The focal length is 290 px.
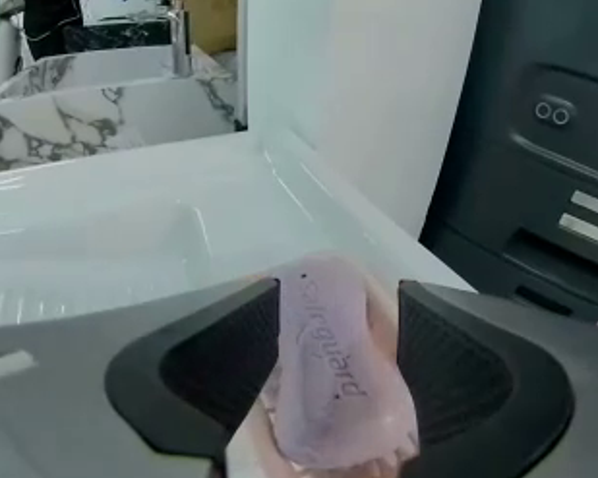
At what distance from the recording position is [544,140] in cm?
30.6

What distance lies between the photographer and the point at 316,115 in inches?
10.98

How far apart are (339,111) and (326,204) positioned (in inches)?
5.15

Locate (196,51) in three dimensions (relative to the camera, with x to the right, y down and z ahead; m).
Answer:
(-0.260, -0.424, 0.583)

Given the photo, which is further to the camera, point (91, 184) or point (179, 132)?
point (179, 132)

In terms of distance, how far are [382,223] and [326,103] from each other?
0.153 meters

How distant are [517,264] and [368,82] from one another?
39.1 centimetres

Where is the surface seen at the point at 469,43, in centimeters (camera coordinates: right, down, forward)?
(22.4, -24.2, 28.1)

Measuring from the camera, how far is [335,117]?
0.284 metres

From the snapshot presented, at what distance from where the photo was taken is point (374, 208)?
0.198 meters

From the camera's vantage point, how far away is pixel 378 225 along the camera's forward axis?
0.605 ft

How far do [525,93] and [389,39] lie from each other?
0.745ft

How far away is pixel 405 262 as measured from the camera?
0.163 metres

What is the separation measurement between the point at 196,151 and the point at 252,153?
55 mm

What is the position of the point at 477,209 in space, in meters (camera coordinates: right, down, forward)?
(0.292, -0.033, 0.436)

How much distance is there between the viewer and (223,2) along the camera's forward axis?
986 millimetres

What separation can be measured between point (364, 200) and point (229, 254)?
3.88 inches

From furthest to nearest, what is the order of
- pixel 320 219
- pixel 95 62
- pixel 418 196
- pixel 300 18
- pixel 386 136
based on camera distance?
pixel 95 62 > pixel 418 196 > pixel 386 136 > pixel 300 18 > pixel 320 219

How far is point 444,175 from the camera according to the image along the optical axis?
45.7 centimetres

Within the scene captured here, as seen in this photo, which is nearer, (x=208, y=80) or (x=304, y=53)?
(x=304, y=53)

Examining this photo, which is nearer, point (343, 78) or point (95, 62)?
point (343, 78)

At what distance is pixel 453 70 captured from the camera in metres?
0.302

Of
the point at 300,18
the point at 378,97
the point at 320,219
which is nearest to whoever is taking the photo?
the point at 320,219
